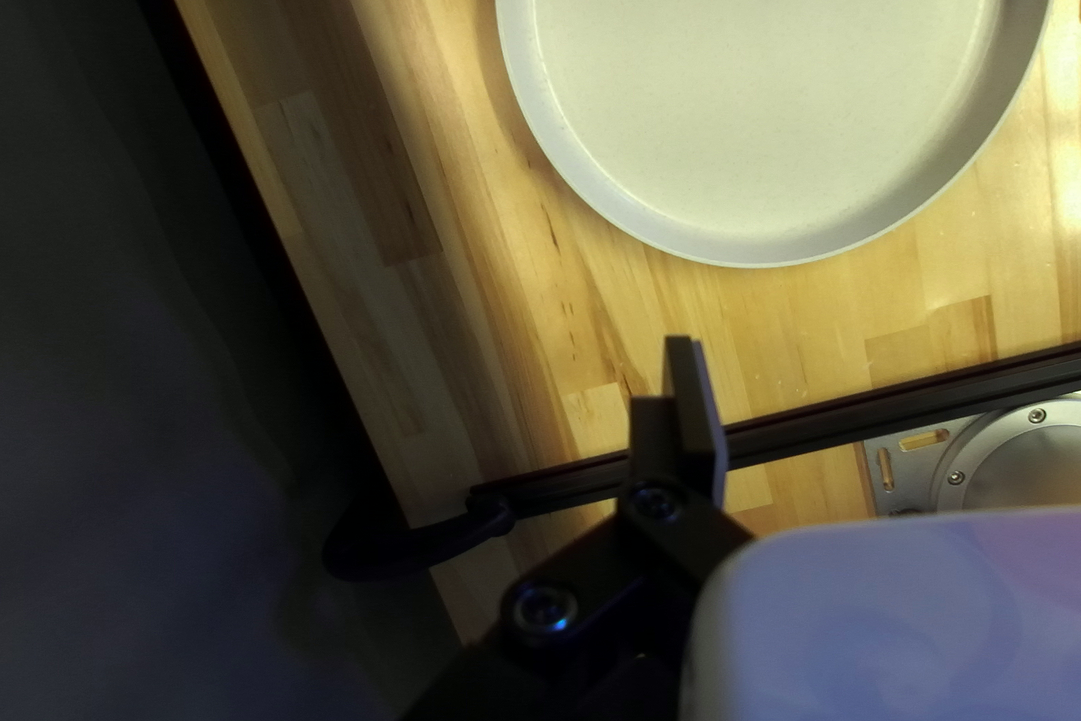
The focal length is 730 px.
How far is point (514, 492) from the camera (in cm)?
43.9
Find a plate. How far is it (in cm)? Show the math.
Pixel: (760, 113)
Edges: (528, 124), (998, 124)
Size in pixels = 998 - 528 = 470 px
True size ~ 22.4 cm
Depth = focal length * true size / size in pixels = 730 * 22.4 / 470 = 34.8 cm
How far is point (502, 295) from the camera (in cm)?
40.3
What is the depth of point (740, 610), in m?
0.071
